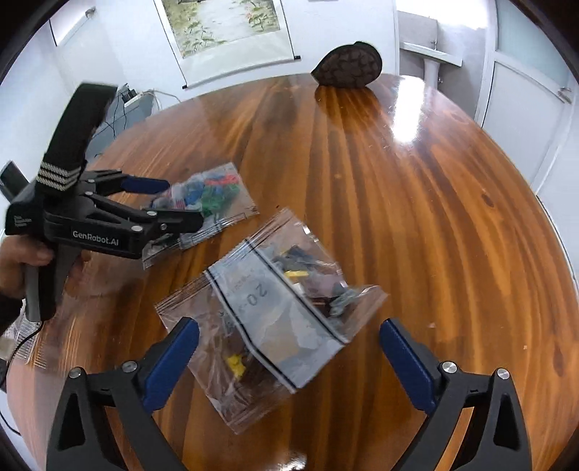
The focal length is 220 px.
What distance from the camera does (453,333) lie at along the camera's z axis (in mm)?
103

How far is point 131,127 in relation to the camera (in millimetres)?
521

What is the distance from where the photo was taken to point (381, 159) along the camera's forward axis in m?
0.193

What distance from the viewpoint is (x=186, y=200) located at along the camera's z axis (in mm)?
194

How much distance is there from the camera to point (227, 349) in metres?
0.117

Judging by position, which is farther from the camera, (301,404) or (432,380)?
(301,404)

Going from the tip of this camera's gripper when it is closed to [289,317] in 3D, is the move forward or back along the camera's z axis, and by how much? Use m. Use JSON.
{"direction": "back", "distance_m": 0.019}

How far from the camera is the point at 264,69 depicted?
1015mm

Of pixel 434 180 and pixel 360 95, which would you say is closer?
pixel 434 180

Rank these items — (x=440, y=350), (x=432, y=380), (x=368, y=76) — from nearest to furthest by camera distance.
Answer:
(x=432, y=380), (x=440, y=350), (x=368, y=76)

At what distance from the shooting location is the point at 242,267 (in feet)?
0.443

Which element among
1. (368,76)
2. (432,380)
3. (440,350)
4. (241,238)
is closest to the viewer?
(432,380)

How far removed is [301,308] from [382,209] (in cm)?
10.3

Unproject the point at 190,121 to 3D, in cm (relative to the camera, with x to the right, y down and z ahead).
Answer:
(-19.4, -26.3, 35.4)

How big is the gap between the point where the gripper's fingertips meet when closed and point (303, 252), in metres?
0.039

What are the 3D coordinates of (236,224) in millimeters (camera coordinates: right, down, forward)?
(-42, -25, 176)

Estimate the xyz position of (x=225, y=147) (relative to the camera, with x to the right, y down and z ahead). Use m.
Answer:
(-0.080, -0.137, 0.253)

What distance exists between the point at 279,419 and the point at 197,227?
149 mm

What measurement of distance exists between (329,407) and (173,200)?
21.7 cm

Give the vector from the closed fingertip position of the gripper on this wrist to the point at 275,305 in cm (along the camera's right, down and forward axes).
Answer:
(-0.8, -1.0, -1.5)

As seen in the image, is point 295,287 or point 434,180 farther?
point 434,180

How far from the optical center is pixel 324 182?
0.185 m

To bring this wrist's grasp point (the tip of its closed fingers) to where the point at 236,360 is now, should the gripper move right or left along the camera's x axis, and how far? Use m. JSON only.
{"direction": "left", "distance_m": 0.030}

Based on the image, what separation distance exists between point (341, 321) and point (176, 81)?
67.03 inches

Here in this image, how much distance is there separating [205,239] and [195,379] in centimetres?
10.8

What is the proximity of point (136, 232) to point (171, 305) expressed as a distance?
64 millimetres

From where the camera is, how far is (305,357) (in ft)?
0.334
